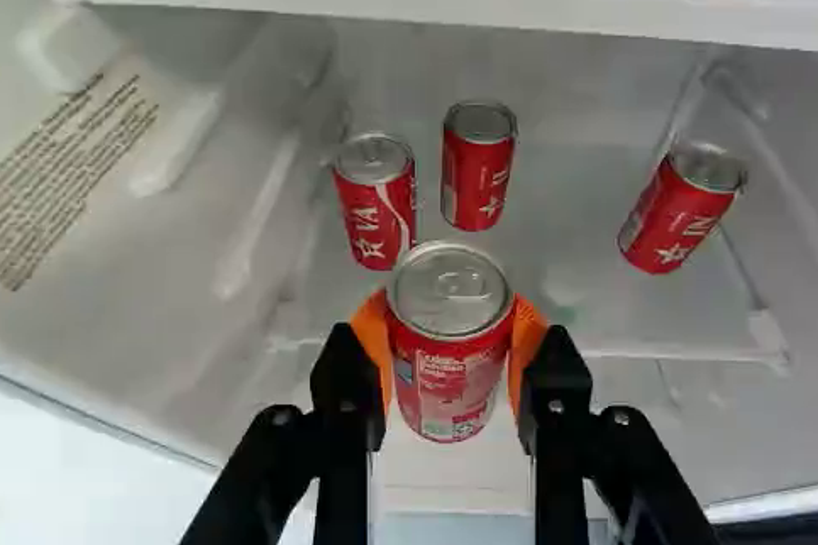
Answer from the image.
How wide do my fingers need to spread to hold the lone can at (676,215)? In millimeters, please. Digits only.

57

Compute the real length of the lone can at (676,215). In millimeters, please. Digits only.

109

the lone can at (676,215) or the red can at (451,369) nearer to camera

red can

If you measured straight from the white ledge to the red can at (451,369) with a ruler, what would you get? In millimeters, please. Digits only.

130

